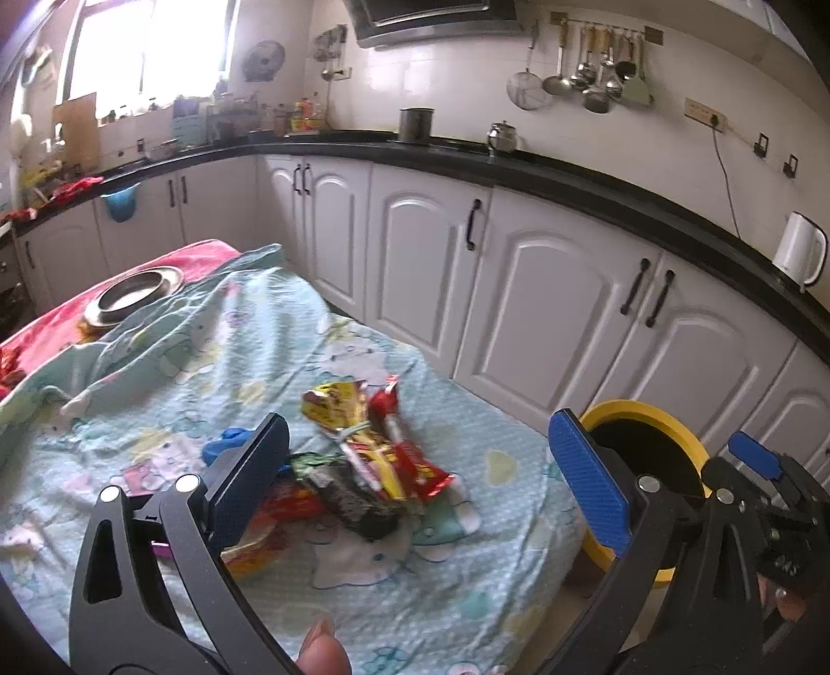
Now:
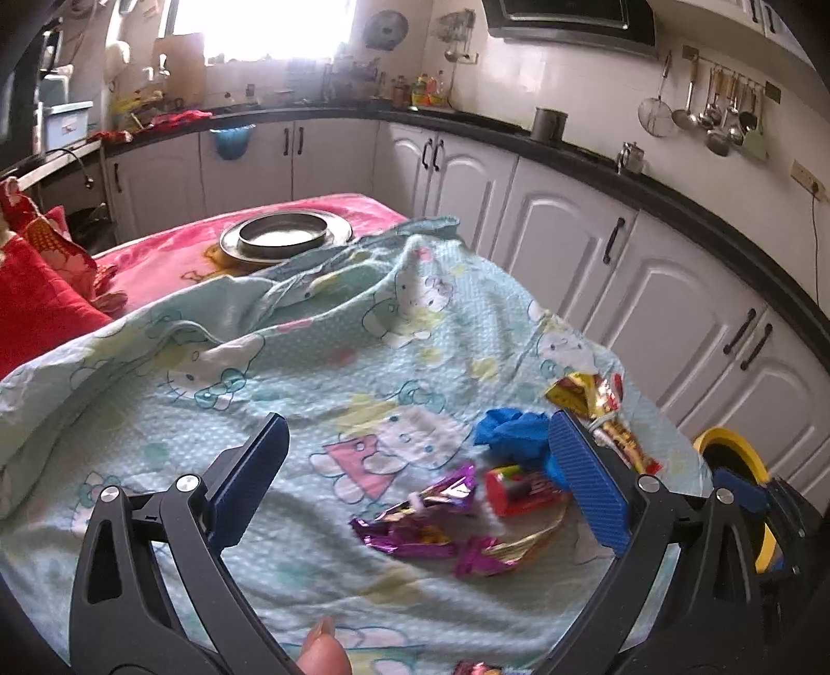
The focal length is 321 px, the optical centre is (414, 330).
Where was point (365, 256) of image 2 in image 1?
[182, 304]
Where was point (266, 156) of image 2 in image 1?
[155, 211]
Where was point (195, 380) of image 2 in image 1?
[57, 430]
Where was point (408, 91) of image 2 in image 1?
[289, 118]
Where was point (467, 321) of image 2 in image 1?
[249, 348]
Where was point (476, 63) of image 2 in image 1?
[350, 77]
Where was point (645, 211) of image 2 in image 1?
[501, 186]
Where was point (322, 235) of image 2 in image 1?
[155, 290]
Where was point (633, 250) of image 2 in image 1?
[495, 230]
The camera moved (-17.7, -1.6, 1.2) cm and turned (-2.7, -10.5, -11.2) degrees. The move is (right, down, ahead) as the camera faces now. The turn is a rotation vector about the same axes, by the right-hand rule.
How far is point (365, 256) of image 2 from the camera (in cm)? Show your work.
Same point in image 1: (182, 304)
Lens distortion: too large to triangulate
Depth: about 39.4 cm
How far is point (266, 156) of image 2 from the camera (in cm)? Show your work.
Same point in image 1: (155, 211)
Lens distortion: too large to triangulate
Depth: about 110.3 cm
